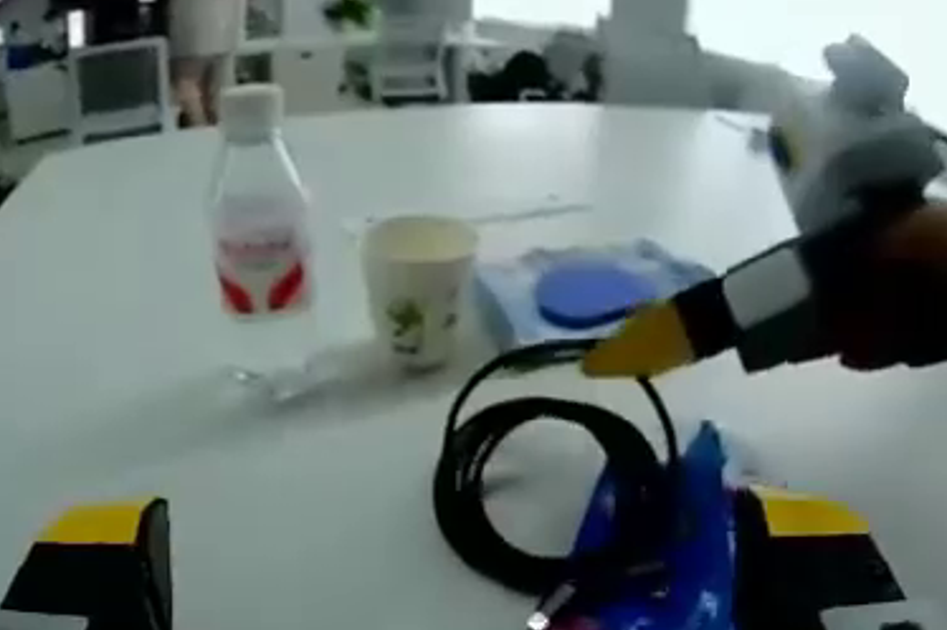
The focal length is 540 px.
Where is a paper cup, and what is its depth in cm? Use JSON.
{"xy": [424, 277], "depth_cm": 30.1}
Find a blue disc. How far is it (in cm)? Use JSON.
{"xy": [581, 294], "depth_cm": 40.8}
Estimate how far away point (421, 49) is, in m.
3.176
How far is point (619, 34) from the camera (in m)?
1.427
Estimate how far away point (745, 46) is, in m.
2.213
